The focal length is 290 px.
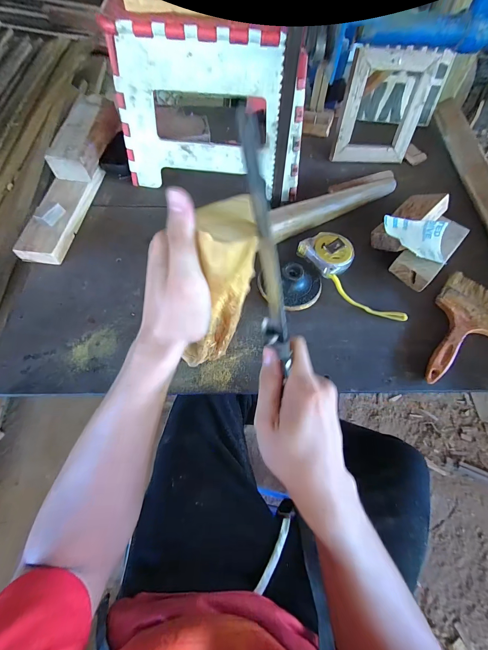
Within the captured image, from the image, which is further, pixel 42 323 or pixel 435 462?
pixel 435 462

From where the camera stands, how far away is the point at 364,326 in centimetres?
39.9

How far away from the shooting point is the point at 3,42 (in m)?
1.23

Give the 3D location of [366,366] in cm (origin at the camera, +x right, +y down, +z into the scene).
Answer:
(16.0, 5.4, 37.5)

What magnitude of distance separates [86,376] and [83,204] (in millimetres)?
290

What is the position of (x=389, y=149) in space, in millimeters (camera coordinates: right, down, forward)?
(278, -336, 548)

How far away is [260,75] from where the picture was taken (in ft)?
1.24

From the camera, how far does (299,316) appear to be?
40.1 cm

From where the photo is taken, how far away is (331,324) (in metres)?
0.40

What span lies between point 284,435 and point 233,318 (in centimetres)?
11.9

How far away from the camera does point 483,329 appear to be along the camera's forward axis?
38.9 cm

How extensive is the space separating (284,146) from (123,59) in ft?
0.76

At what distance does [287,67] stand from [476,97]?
133.4 cm

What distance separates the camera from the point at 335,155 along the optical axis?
0.55 meters

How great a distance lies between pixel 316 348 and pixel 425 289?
0.19m

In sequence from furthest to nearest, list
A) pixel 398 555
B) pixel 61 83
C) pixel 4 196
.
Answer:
1. pixel 61 83
2. pixel 4 196
3. pixel 398 555

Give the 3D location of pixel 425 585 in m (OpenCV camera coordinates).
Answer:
(0.531, 0.765, 0.839)

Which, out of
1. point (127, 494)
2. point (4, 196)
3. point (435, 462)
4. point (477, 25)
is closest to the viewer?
point (127, 494)

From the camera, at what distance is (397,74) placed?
58.3 cm

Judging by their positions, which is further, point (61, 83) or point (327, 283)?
point (61, 83)

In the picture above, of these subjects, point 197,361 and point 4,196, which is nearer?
point 197,361

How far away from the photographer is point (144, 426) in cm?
25.1

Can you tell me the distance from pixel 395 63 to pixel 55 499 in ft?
2.43
